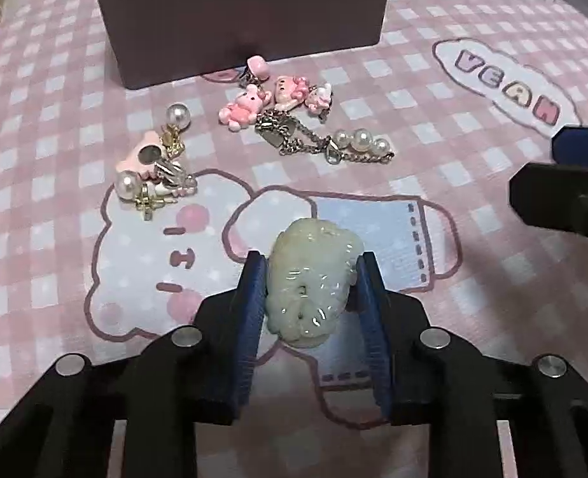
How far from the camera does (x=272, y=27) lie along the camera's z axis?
164 mm

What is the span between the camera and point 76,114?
0.530 ft

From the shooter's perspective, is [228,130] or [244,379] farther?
[228,130]

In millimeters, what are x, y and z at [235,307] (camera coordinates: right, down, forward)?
(-14, 17, 94)

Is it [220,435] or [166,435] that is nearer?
[166,435]

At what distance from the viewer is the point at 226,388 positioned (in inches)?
2.82

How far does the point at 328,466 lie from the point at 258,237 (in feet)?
0.260

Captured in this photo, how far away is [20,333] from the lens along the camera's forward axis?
113 millimetres

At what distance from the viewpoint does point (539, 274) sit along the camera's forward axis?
12.9 centimetres

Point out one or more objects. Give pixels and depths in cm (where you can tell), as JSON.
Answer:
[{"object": "pearl chain", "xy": [335, 146]}, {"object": "pale green jade pendant", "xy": [310, 284], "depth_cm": 12.0}]

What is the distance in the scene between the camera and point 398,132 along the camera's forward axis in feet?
0.526

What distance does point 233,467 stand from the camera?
3.92 inches

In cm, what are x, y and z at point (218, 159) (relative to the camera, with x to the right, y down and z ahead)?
(-3.0, -3.1, 15.1)

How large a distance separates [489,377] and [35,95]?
0.226 metres

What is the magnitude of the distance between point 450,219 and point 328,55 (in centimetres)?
10.6

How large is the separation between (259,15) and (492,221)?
13.4 centimetres

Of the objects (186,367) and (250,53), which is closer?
(186,367)

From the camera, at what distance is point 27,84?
17.2 centimetres
